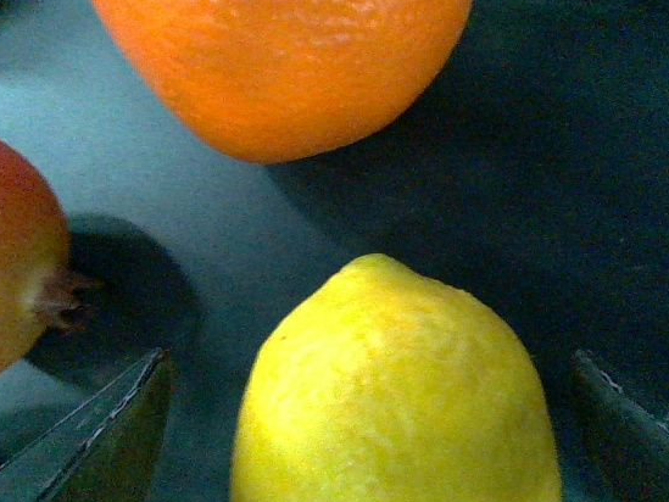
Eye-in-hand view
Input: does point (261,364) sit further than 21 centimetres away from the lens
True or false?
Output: false
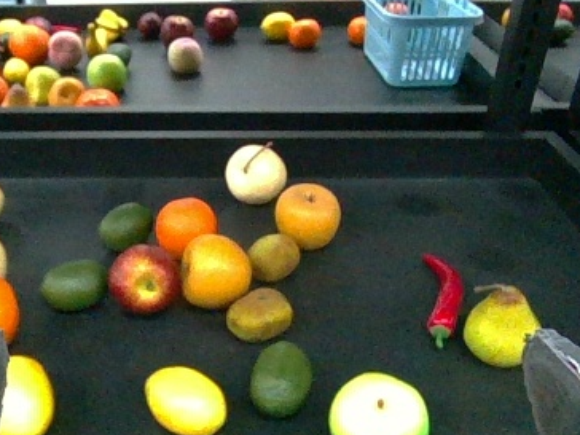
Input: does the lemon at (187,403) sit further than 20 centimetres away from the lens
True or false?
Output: true
